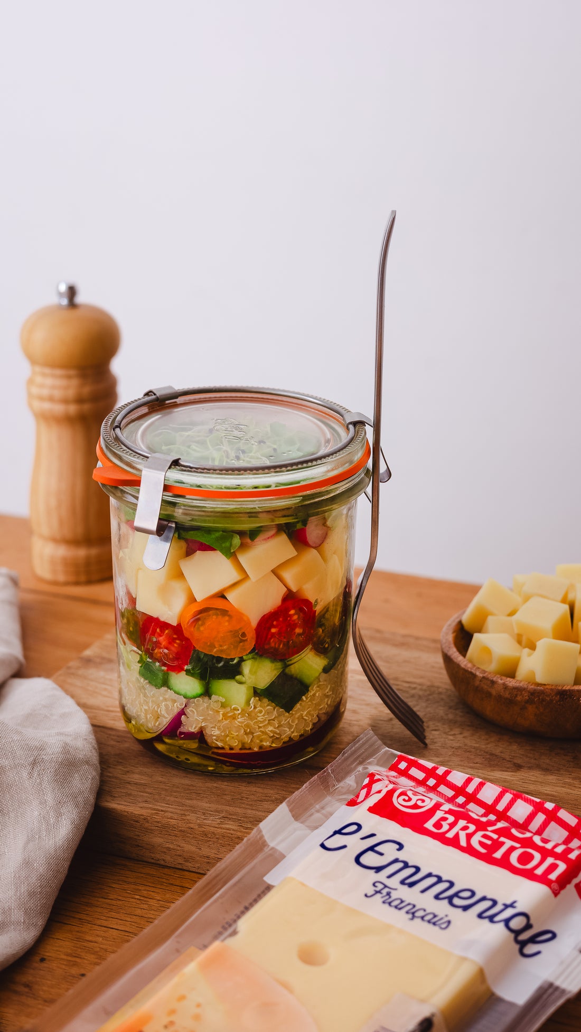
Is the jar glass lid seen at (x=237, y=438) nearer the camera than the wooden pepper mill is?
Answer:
yes
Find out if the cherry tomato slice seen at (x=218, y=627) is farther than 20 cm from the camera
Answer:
yes
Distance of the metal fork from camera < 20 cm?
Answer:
no
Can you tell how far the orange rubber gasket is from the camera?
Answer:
48.7 cm
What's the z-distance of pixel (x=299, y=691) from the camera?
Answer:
52.5 cm
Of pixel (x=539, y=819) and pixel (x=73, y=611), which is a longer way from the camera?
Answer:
pixel (x=73, y=611)
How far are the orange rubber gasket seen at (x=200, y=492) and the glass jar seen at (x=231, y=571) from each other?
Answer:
3.0 cm
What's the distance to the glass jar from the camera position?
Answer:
49.5 cm
